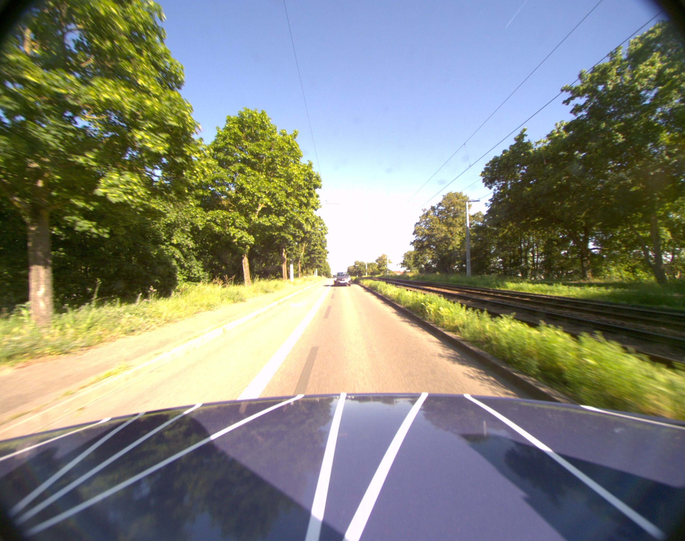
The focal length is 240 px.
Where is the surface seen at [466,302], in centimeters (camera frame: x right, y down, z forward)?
(576, 138, 1128)

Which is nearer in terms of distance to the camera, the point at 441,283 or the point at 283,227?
the point at 283,227

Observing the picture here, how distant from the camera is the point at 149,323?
7063 millimetres

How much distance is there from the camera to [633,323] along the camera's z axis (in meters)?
6.28

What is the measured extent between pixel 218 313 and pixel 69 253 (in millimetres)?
6281

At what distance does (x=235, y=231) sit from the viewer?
14110 millimetres

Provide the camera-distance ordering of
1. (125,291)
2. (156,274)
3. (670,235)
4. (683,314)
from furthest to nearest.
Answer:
(670,235) → (156,274) → (125,291) → (683,314)

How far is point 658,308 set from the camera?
774 cm

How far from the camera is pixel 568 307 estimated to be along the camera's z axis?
9396 millimetres

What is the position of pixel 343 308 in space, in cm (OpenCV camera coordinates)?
(-2, 159, 1077)

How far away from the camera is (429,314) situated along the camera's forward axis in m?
6.93

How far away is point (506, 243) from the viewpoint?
33.9 metres

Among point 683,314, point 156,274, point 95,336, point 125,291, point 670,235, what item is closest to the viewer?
point 95,336

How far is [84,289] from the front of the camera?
391 inches

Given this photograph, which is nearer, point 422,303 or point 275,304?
point 422,303

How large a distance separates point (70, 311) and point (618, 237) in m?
36.3

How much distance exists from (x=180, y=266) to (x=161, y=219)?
8551 mm

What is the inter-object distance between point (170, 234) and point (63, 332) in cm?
920

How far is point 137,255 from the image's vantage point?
1104 cm

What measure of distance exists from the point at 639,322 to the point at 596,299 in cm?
456

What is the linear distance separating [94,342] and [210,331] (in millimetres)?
2270

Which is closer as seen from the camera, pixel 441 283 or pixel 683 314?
pixel 683 314

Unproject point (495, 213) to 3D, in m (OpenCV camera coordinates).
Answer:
(15.57, -6.10, 24.68)
